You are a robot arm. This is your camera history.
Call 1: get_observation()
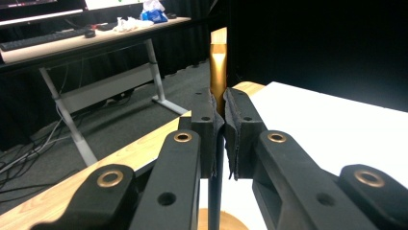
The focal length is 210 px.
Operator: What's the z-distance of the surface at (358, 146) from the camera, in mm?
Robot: 347 millimeters
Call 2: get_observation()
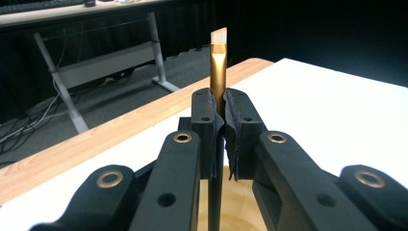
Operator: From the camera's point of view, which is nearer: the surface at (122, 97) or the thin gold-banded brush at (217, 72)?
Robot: The thin gold-banded brush at (217, 72)
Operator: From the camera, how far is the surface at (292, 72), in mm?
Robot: 481 millimeters
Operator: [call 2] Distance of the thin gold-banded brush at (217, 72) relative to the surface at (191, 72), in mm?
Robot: 2075 millimeters
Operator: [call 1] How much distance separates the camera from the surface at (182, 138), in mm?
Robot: 78 millimeters
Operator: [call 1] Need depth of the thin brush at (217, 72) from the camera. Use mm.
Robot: 105 millimeters
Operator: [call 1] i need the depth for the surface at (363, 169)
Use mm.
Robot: 63 millimeters
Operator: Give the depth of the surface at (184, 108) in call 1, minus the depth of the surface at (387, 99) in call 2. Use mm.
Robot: 1444 millimeters
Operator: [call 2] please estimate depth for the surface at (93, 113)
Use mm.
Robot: 1617 millimeters
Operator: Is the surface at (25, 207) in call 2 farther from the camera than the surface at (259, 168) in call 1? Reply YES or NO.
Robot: YES
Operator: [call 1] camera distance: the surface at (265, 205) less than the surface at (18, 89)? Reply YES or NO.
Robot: YES
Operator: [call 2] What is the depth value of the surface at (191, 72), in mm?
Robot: 2132 millimeters
